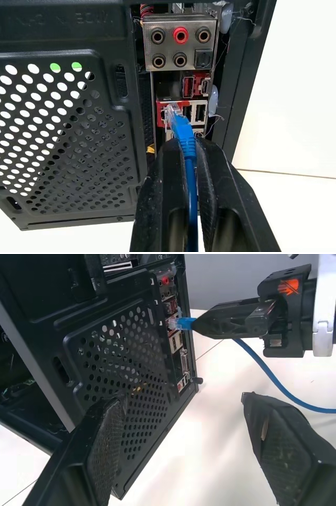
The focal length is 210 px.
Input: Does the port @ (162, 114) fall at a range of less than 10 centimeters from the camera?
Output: no
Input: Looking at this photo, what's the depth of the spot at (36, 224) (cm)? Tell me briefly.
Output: Looks like 19.0 centimeters.
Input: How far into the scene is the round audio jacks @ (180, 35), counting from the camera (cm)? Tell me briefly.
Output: Roughly 10.8 centimeters from the viewpoint.
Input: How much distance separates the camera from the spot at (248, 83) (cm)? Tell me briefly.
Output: Roughly 12.8 centimeters from the viewpoint.
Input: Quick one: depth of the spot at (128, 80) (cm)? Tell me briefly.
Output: About 11.6 centimeters from the camera.
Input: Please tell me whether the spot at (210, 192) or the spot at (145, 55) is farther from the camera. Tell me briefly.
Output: the spot at (145, 55)
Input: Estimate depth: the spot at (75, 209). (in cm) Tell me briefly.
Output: I'd estimate 18.2 centimeters.
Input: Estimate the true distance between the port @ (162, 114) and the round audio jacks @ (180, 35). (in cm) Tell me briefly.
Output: Somewhere around 4.8 centimeters.
